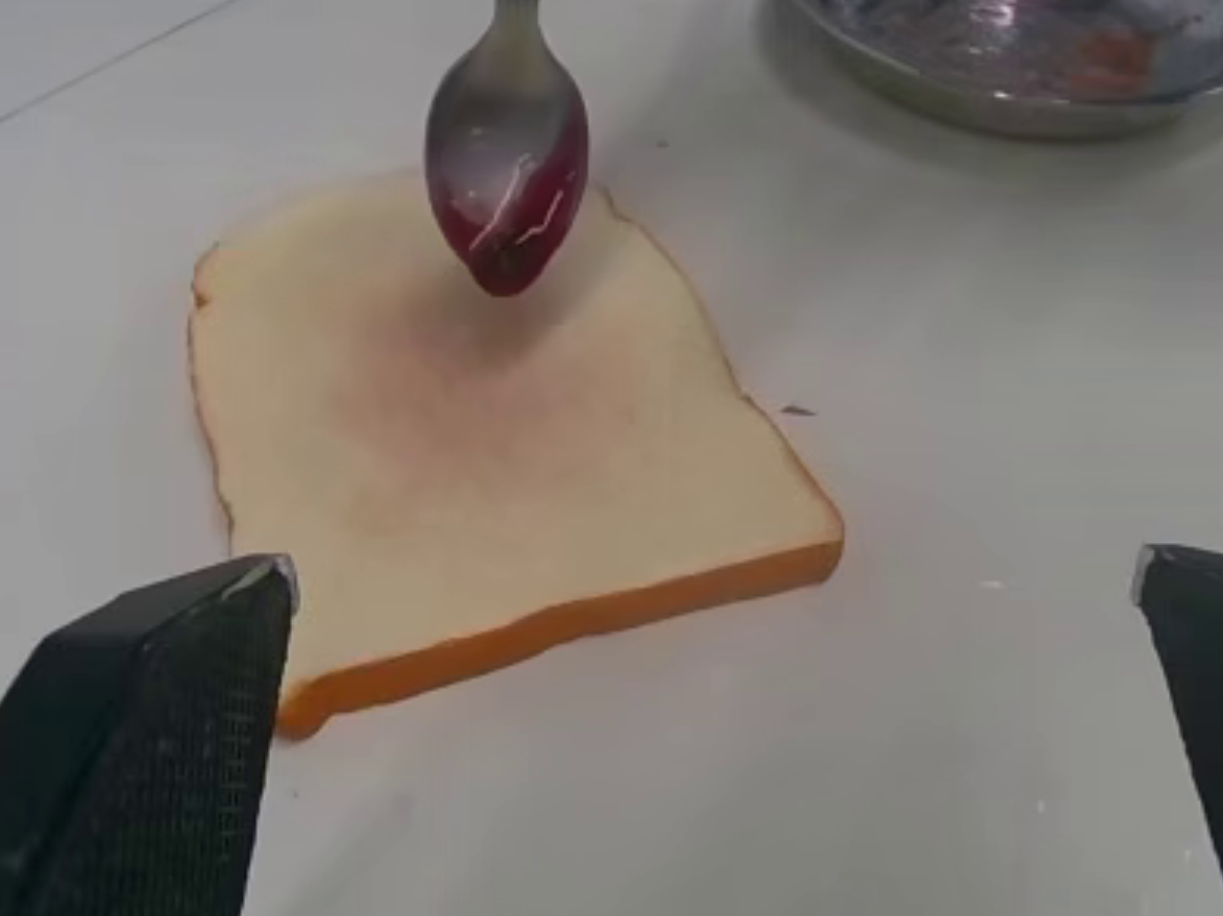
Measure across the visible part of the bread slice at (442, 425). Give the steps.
Physical size ≈ 10.5 cm
Opposite edges: (220, 493), (717, 343)
Size in the image = √((717 - 220)² + (493 - 343)²) = 519 px
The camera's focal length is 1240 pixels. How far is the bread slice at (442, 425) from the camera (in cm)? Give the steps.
Depth = focal length · physical size / size in the image = 1240 · 10.5 / 519 = 25.1 cm
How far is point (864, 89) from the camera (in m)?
0.34
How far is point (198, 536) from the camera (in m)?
0.22
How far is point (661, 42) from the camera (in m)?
0.35
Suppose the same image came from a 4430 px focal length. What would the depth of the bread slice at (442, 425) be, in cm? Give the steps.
Depth = focal length · physical size / size in the image = 4430 · 10.5 / 519 = 89.6 cm
